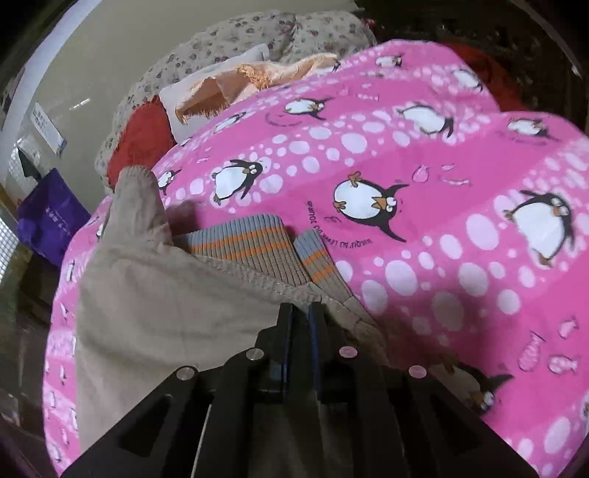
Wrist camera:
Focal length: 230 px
Question: Which is the more faraway one, the spot at pixel (184, 368) or the spot at pixel (271, 88)?
Answer: The spot at pixel (271, 88).

Question: Which is the more faraway one, the spot at pixel (239, 192) or the spot at pixel (216, 345)?
Answer: The spot at pixel (239, 192).

Question: Which is the more faraway one, the spot at pixel (166, 100) or the spot at pixel (362, 289)?
Answer: The spot at pixel (166, 100).

Question: If I drew a straight line from the spot at pixel (362, 289) to the spot at pixel (184, 368), how long would it be (inches)?
Answer: 3.7 inches.

Question: Calculate the distance from the spot at pixel (388, 324) to the spot at pixel (239, 192). [inches]
Answer: 5.7 inches.

Question: how far is the spot at pixel (271, 88) from the spot at pixel (166, 100) in real life
[inches]
Answer: 20.1 inches.

Question: Depth of the spot at pixel (388, 324) from the viewer (inches)?
Answer: 4.4 inches.

